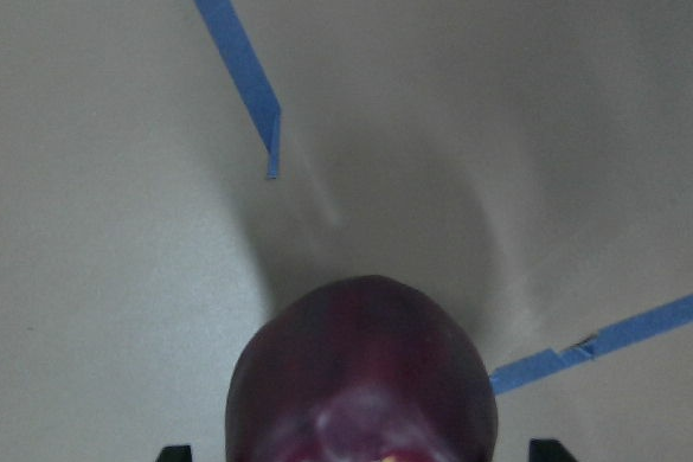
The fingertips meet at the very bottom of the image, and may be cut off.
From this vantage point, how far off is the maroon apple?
Roughly 122 millimeters.
